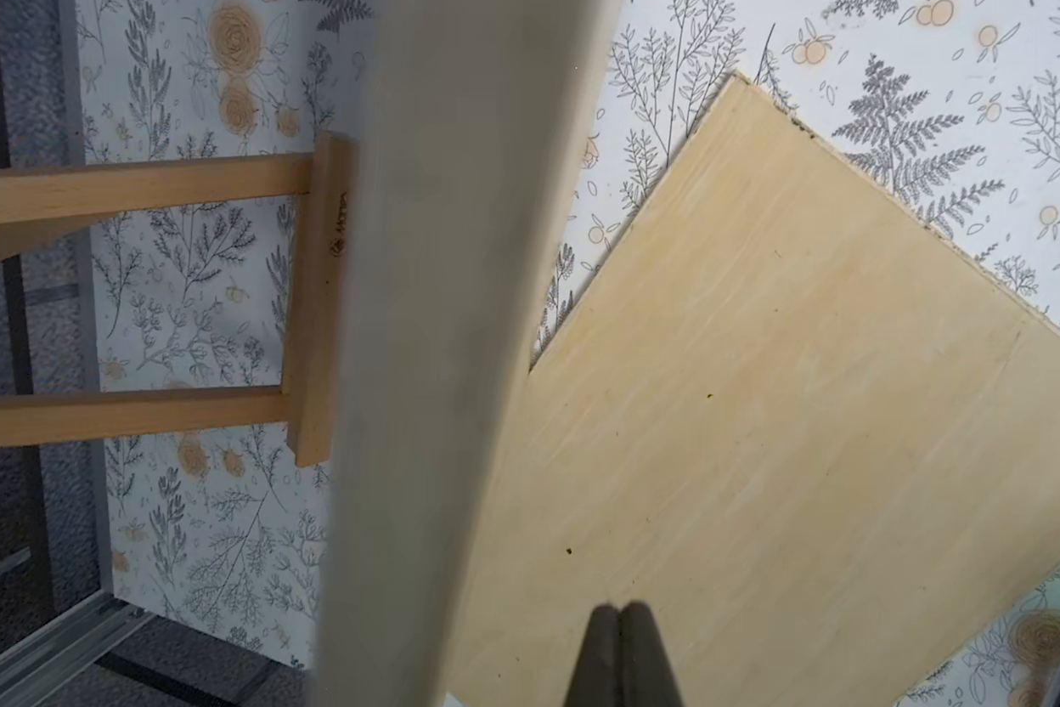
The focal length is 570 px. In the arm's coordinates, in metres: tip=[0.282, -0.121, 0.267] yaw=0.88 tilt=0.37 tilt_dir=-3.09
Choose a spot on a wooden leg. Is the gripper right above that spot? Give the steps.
Wooden leg: pixel (324, 208)
Spot straight below the gripper: (723, 311)
Offset right in the picture ≈ -0.213 m
Offset up in the picture ≈ 0.054 m
Picture right, in the arm's axes = (cos(yaw), sin(yaw)) = (cos(0.88), sin(0.88)) = (0.637, 0.771)
Picture up, in the arm's axes = (-sin(yaw), cos(yaw)) = (-0.771, 0.637)
Move = offset right × picture right + offset up × picture up = -0.213 × (0.637, 0.771) + 0.054 × (-0.771, 0.637) = (-0.177, -0.130) m
New position = tip + move = (0.282, -0.121) + (-0.177, -0.130) = (0.105, -0.251) m
Distance to move = √((-0.177)² + (-0.130)²) = 0.220 m
Lined up (within 0.02 m)? 0.220 ≥ 0.02, so no
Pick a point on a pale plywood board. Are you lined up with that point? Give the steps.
Pale plywood board: pixel (817, 445)
Spot straight below the gripper: (723, 311)
Offset right in the picture ≈ 0.056 m
Offset up in the picture ≈ -0.072 m
Picture right, in the arm's axes = (cos(yaw), sin(yaw)) = (cos(0.88), sin(0.88)) = (0.637, 0.771)
Picture up, in the arm's axes = (-sin(yaw), cos(yaw)) = (-0.771, 0.637)
Move = offset right × picture right + offset up × picture up = 0.056 × (0.637, 0.771) + (-0.072) × (-0.771, 0.637) = (0.091, -0.003) m
New position = tip + move = (0.282, -0.121) + (0.091, -0.003) = (0.373, -0.124) m
Distance to move = √(0.091² + (-0.003)²) = 0.091 m
Lined up (within 0.02 m)? 0.091 ≥ 0.02, so no
